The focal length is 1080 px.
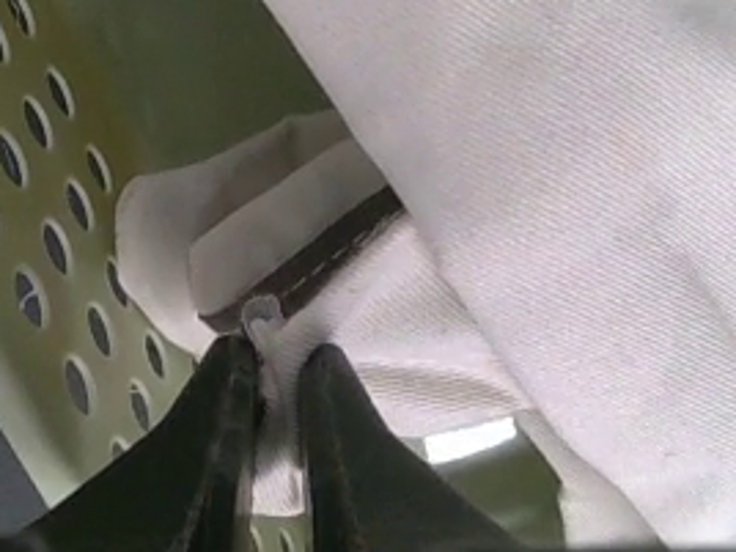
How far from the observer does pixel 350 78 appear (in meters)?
0.134

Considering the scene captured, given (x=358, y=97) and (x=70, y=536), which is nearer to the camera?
(x=70, y=536)

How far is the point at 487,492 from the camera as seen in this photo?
22.8cm

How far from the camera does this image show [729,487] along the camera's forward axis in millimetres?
184

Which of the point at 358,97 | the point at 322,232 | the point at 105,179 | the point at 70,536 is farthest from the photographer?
the point at 105,179

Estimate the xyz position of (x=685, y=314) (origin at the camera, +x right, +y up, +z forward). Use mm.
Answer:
(46, -5, 162)

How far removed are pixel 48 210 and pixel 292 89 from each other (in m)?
0.052

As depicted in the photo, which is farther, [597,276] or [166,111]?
[166,111]

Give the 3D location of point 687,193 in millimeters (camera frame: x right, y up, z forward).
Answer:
(43, 11, 150)

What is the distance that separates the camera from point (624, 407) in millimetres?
169

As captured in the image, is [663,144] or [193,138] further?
[193,138]

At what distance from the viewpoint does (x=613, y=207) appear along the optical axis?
0.149m

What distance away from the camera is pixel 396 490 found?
92 millimetres

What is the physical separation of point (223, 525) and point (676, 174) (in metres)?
0.087

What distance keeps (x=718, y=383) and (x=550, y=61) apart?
6.3cm

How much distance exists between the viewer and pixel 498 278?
0.497 ft

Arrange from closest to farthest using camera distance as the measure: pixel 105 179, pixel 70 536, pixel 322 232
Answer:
pixel 70 536
pixel 322 232
pixel 105 179

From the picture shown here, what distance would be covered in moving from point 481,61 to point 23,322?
0.226 feet

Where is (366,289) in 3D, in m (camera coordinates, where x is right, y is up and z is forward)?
(0.000, -0.002, 0.154)

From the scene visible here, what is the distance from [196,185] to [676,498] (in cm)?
9.5

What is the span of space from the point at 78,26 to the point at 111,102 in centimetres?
1.5

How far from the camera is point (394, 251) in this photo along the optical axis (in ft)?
0.502

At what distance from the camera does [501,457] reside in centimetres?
22.6
